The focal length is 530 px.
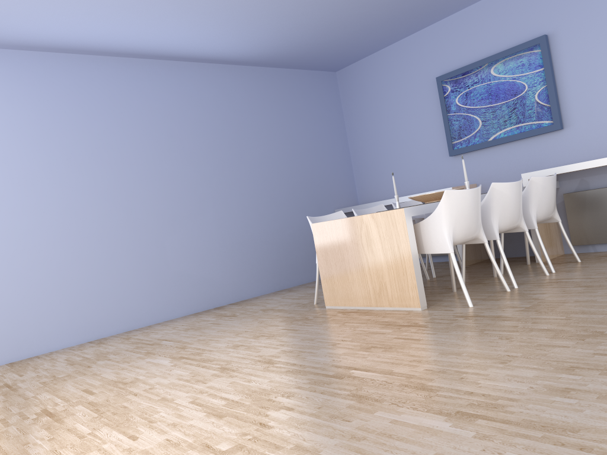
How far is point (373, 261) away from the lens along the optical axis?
390 centimetres

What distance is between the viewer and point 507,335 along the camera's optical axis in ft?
8.71

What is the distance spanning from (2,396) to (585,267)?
427 cm

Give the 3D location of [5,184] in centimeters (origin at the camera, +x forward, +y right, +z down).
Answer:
(452, -257, -37)

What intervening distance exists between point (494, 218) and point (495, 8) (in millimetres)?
2616

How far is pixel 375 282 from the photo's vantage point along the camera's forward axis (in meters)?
3.92

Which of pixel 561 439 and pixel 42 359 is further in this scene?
pixel 42 359

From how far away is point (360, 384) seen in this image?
2.29 meters

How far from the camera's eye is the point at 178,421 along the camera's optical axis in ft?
7.26

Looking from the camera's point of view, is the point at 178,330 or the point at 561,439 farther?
the point at 178,330

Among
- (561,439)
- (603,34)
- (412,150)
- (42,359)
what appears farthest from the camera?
(412,150)

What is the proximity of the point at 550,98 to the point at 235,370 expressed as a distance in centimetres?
397

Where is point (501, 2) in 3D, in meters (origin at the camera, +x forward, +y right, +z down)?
(5.29, 1.99, -2.26)

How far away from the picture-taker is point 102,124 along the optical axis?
5.10m

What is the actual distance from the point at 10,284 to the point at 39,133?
136 centimetres

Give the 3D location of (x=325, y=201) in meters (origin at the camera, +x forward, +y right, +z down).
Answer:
(6.81, 0.28, -0.34)

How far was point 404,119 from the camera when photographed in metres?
6.40

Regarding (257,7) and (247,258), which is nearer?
(257,7)

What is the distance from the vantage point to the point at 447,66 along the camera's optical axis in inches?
230

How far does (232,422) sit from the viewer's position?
2.09 m

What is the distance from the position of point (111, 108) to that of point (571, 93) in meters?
4.39

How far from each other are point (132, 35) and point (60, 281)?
2329 mm

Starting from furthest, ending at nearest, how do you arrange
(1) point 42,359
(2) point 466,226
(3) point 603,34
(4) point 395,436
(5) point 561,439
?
(3) point 603,34
(1) point 42,359
(2) point 466,226
(4) point 395,436
(5) point 561,439
